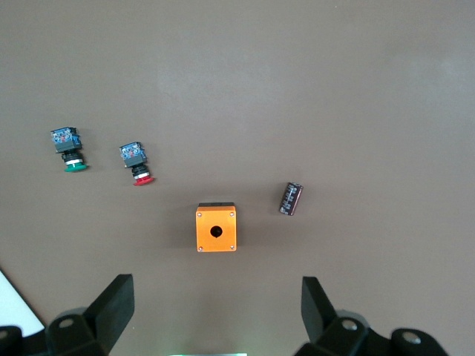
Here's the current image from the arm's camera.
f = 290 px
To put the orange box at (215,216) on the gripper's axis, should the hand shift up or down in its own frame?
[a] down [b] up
a
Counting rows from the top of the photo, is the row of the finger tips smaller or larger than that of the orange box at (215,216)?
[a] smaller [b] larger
b
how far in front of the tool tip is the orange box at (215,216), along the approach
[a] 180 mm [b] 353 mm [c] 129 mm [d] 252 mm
b
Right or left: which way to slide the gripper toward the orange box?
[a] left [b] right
a
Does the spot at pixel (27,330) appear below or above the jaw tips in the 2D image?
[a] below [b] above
a
